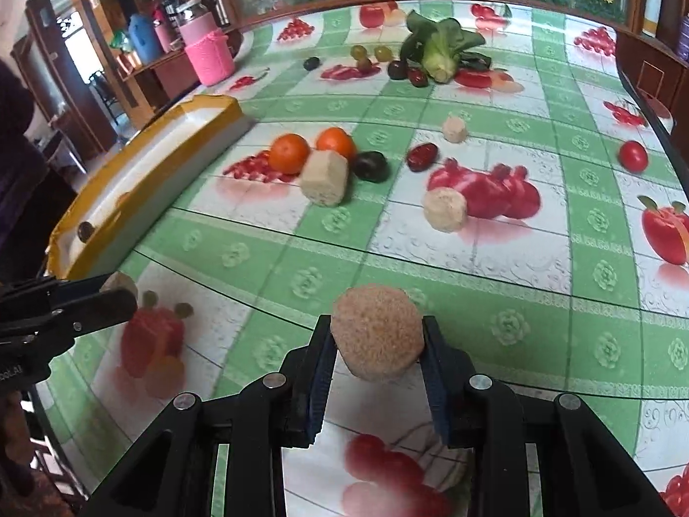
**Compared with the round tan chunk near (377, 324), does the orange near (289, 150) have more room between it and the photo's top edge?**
No

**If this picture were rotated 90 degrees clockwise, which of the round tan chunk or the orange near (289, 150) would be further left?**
The round tan chunk

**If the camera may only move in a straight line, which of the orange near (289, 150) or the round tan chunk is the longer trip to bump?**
The orange

